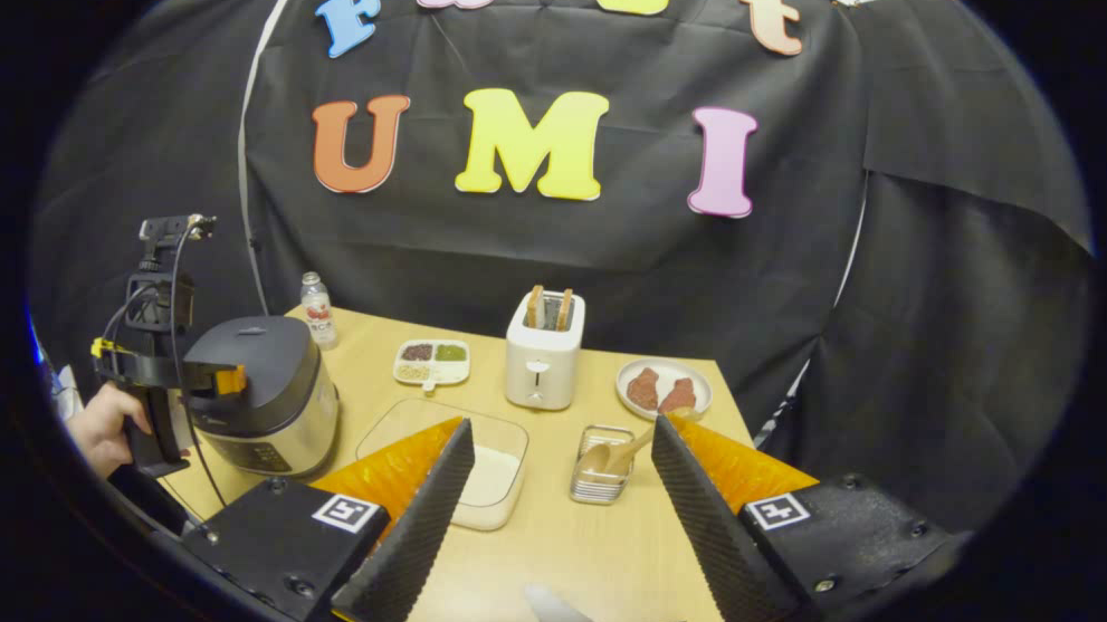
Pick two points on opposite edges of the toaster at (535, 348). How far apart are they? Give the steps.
Actual size: about 11.6 cm
Edge pixels: (506, 344), (576, 355)
Size in pixels = sqrt((576 - 506)^2 + (355 - 344)^2) = 71 px
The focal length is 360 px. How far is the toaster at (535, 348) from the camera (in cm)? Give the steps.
Distance = focal length * actual size / size in pixels = 360 * 11.6 / 71 = 58.8 cm
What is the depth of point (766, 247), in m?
0.811
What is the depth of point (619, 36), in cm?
68.5
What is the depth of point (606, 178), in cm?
82.4
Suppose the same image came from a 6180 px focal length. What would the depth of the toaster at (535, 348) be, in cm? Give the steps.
Distance = focal length * actual size / size in pixels = 6180 * 11.6 / 71 = 1009.7 cm
